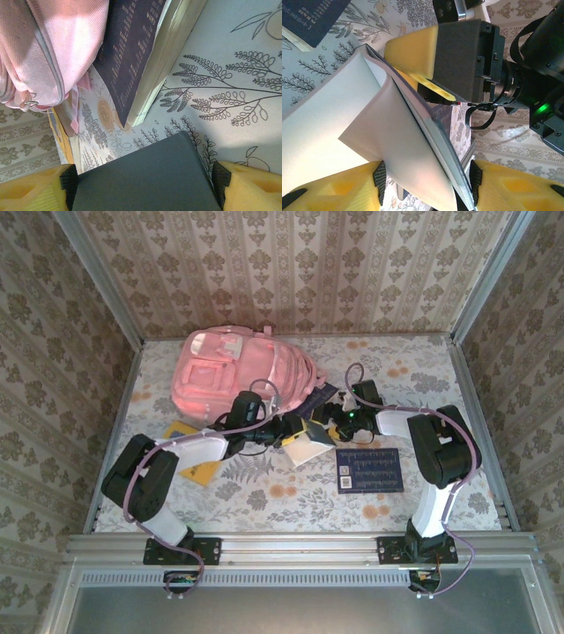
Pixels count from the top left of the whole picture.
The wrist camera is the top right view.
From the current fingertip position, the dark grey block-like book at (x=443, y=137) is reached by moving 1 cm right, 2 cm up and 0 cm back.
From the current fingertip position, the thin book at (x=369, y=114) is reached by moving 3 cm left, 3 cm up and 1 cm forward.
